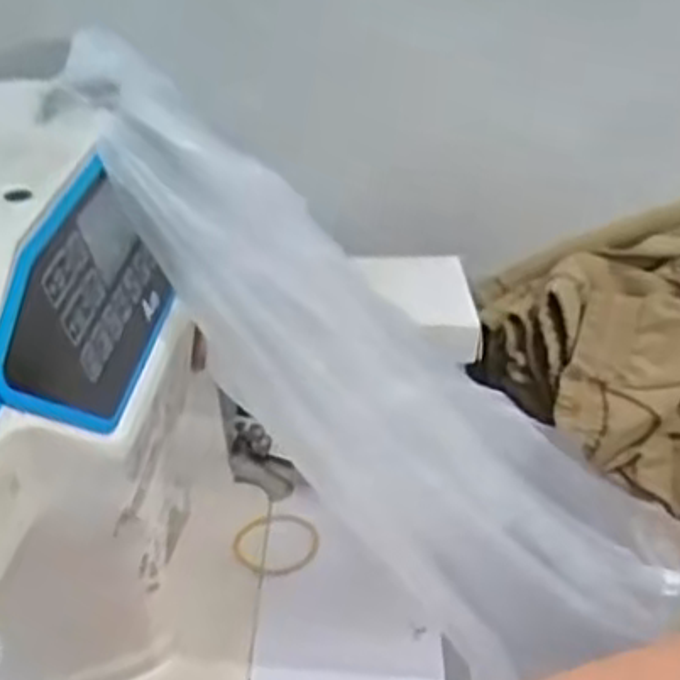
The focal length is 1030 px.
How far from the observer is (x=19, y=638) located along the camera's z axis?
0.426 metres

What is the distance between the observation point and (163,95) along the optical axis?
1.316ft

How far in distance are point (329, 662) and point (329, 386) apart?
0.407ft

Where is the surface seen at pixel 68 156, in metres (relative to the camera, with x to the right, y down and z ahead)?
(-0.091, -0.062, 0.354)

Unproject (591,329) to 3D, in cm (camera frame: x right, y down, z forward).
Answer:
(17.4, -0.8, 71.0)

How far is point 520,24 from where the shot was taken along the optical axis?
0.632 metres

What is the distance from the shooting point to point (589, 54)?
2.149 ft

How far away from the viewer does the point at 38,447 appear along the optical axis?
0.296 metres

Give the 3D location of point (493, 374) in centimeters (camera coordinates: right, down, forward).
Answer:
(10.7, 2.4, 72.0)

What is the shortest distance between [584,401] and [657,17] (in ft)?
0.818

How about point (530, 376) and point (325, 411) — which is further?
point (530, 376)

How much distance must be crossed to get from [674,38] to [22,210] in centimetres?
42.1

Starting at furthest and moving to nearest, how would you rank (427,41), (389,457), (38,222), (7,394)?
1. (427,41)
2. (389,457)
3. (38,222)
4. (7,394)

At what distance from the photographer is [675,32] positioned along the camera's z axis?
0.585 m

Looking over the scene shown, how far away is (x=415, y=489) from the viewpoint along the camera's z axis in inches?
16.82

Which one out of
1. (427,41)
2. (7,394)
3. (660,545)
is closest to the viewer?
(7,394)

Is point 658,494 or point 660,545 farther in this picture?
point 658,494

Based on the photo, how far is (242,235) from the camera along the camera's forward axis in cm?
40.5

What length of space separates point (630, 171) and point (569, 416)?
24.3 cm

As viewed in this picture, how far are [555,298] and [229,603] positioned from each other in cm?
31.9

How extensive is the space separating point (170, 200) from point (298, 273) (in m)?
0.058

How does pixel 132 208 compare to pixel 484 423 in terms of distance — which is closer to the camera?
pixel 132 208

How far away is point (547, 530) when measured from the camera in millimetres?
467
